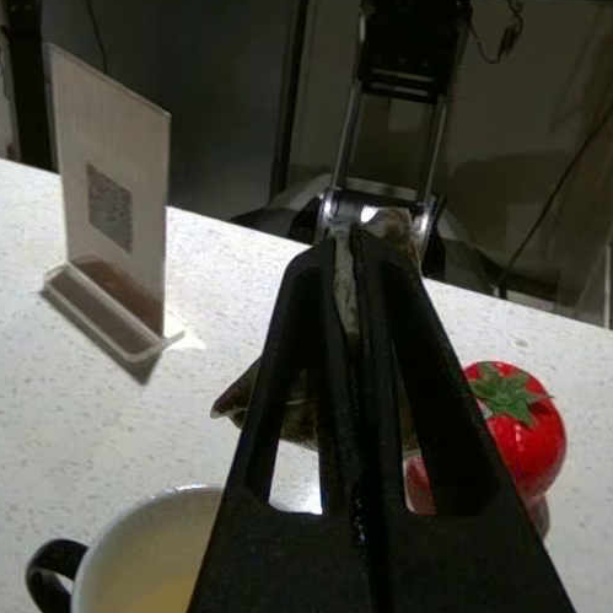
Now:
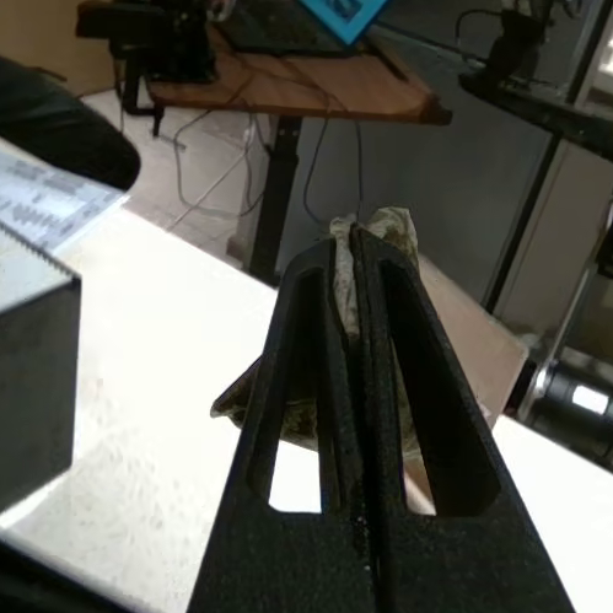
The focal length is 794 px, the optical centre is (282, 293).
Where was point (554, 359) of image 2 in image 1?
[338, 186]
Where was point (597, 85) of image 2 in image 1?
out of view
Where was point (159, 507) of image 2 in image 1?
out of view
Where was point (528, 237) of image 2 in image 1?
[302, 77]
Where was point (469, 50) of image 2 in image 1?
out of view
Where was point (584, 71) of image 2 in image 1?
out of view
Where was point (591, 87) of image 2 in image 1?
out of view
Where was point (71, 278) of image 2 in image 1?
out of view
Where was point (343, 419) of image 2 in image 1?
on the gripper
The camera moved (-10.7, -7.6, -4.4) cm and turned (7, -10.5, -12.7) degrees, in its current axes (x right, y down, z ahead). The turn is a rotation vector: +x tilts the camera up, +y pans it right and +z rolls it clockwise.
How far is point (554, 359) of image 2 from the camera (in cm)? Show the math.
Match in image 1: (338, 186)
Lens distortion: small
Without the rotation = (338, 186) rotated by (-7, 10.5, 12.7) degrees = (498, 313)
Disparity in x = 498 - 554 = -56 px
Pixels from centre = 498 - 282 = 216 px
Depth = (focal length * move right - pixels from centre * move ahead) / disparity = (794 * (-10.7) - 216 * (-4.4)) / (-56) = (-8495.8 - (-950.4)) / (-56) = -7545.4 / (-56) = 134.7 cm
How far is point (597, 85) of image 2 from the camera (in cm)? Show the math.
Match in image 1: out of view, so can't triangulate
Depth by eye ≈ 152.6 cm
